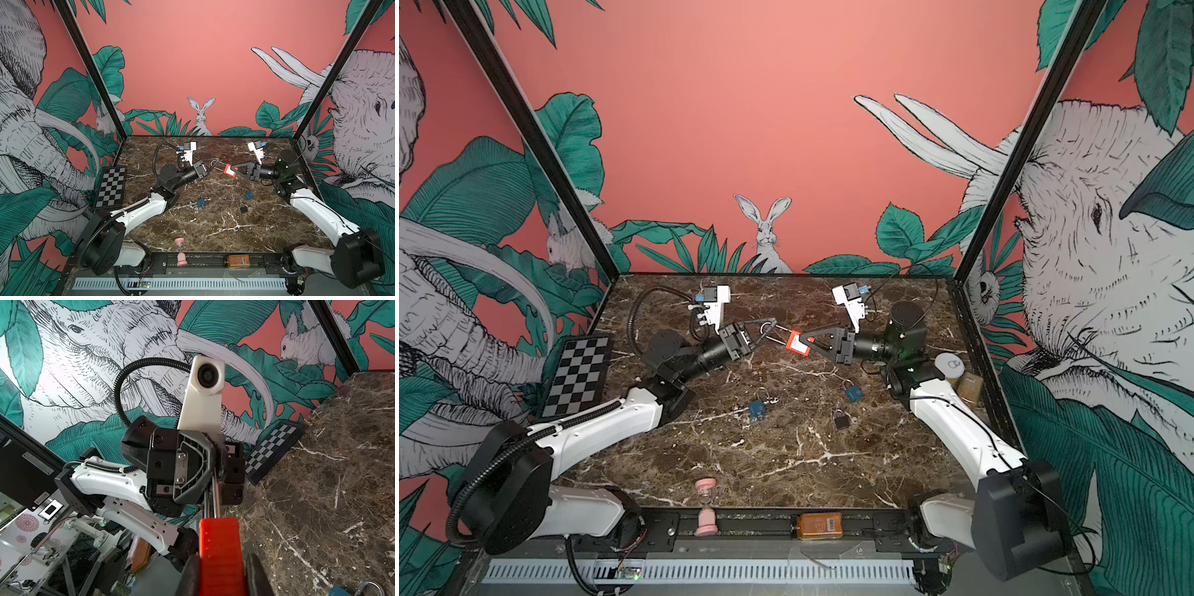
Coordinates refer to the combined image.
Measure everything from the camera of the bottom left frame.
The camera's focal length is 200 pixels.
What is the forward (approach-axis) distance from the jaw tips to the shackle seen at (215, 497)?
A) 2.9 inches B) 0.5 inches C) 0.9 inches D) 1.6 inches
D) 1.6 inches
